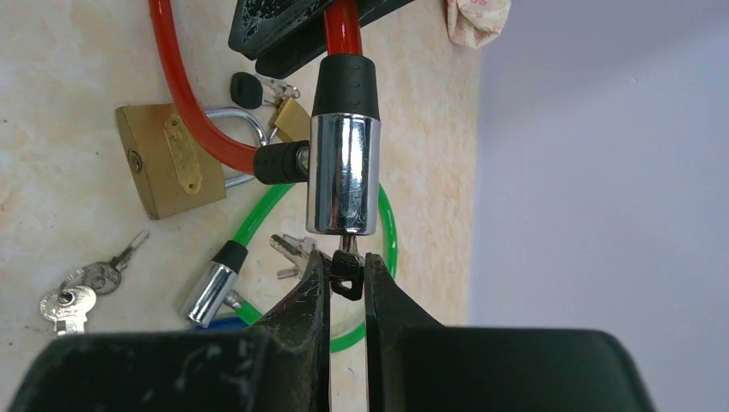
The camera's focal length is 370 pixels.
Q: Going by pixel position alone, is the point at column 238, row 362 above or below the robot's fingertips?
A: In the photo, the point at column 238, row 362 is below the robot's fingertips.
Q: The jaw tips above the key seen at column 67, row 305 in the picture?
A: Yes.
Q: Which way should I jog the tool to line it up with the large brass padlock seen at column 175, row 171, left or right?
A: Left, that's it.
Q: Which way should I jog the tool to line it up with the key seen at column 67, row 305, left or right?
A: Left, that's it.
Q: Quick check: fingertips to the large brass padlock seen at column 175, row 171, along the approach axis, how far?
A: Roughly 8.3 centimeters.
